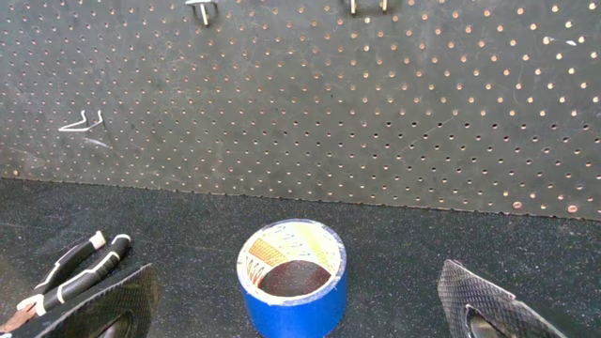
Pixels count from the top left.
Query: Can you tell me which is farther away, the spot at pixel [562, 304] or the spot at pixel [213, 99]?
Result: the spot at pixel [213, 99]
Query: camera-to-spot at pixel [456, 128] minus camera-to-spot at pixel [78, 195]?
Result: -13.4 cm
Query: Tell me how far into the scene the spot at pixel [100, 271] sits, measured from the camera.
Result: 30.8 cm
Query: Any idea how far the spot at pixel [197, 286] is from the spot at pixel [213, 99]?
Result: 20.8 cm
